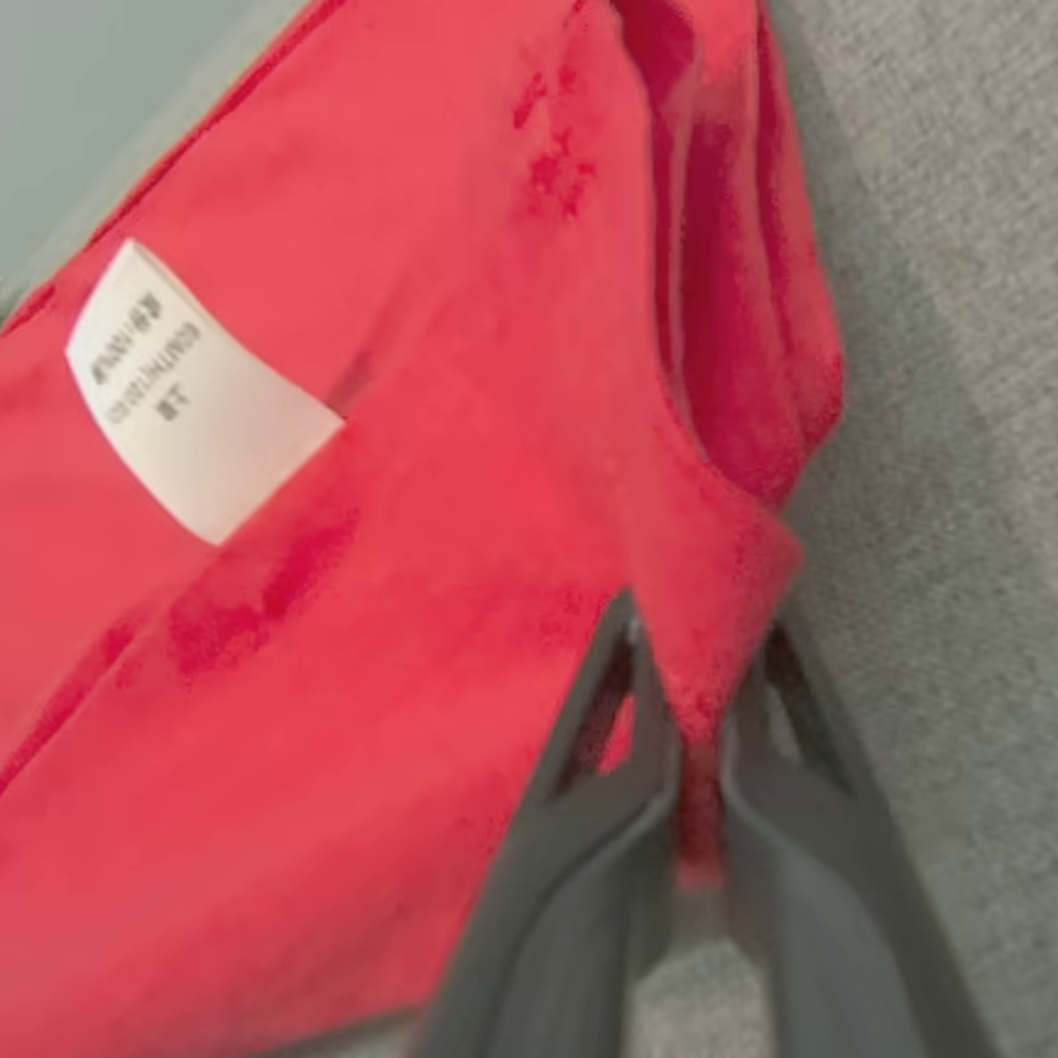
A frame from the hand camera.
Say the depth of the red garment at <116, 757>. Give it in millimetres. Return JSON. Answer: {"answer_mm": 178}
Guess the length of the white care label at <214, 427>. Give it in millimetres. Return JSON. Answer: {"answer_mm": 31}
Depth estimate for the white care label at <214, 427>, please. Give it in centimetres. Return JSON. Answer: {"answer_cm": 14.3}
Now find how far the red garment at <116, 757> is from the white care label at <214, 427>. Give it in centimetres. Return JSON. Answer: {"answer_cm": 6.5}
